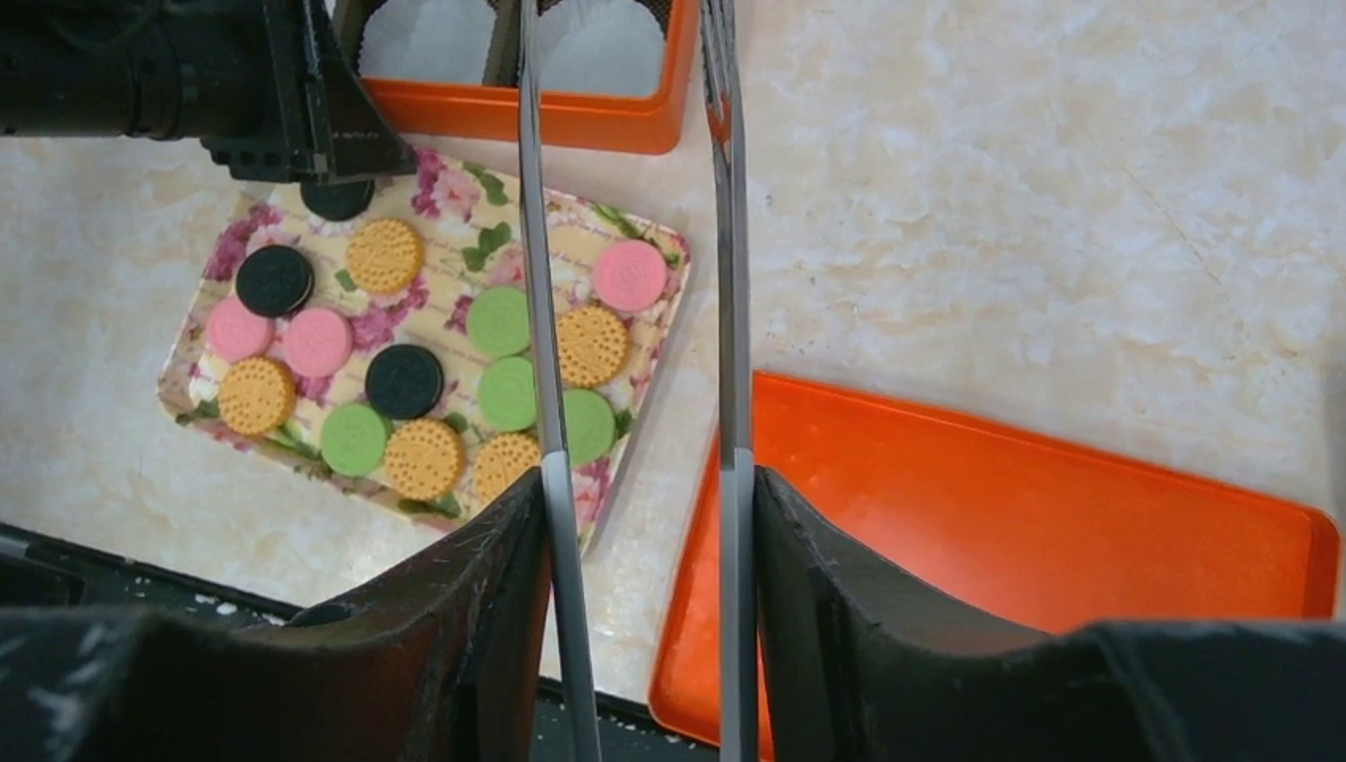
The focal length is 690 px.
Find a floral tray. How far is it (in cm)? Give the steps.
Pixel: (461, 199)
Edge pixels: (308, 476), (431, 151)
Size in pixels = sqrt((431 - 308)^2 + (476 - 151)^2) = 347 px
True size: about 21.6 cm
Distance from the camera = focal length * true size / size in pixels = 690 * 21.6 / 347 = 43.0 cm
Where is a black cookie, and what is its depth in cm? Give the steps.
Pixel: (403, 377)
Edge pixels: (365, 382), (443, 382)
Size in pixels = 443 - 365 = 78 px
True size: about 4.9 cm
Distance from the camera = focal length * true size / size in pixels = 690 * 4.9 / 78 = 43.3 cm
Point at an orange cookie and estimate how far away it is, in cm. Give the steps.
Pixel: (259, 384)
Edge pixels: (256, 357), (256, 435)
Size in pixels = 435 - 357 = 78 px
True size: about 4.8 cm
Distance from the camera = focal length * true size / size in pixels = 690 * 4.8 / 78 = 42.5 cm
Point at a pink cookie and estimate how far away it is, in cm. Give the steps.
Pixel: (629, 270)
Edge pixels: (613, 308), (646, 243)
Size in pixels = sqrt((646 - 613)^2 + (308 - 243)^2) = 73 px
True size: about 4.4 cm
Distance from the camera = focal length * true size / size in pixels = 690 * 4.4 / 73 = 41.6 cm
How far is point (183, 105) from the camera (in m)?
0.299
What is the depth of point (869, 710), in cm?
6.0
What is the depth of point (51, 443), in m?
0.449
